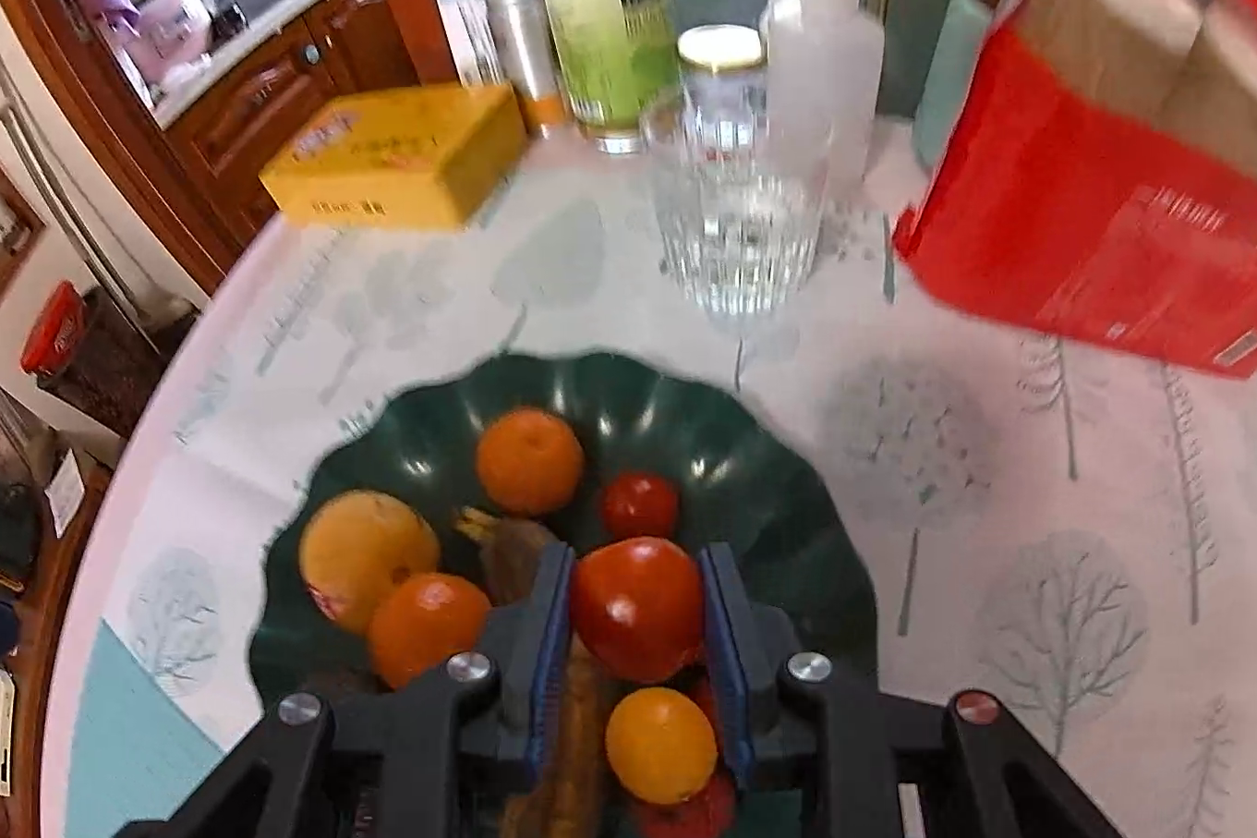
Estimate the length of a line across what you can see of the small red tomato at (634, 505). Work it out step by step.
Real size ≈ 2.8 cm
Edge pixels: (600, 505), (678, 505)
Apparent size = 678 − 600 = 78 px
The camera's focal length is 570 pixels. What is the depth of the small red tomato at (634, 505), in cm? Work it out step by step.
Depth = focal length × real size / apparent size = 570 × 2.8 / 78 = 20.5 cm
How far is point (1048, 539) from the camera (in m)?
0.190
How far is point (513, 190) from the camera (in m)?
0.335
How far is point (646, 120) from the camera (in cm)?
21.7
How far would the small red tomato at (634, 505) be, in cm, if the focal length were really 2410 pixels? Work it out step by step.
Depth = focal length × real size / apparent size = 2410 × 2.8 / 78 = 86.5 cm
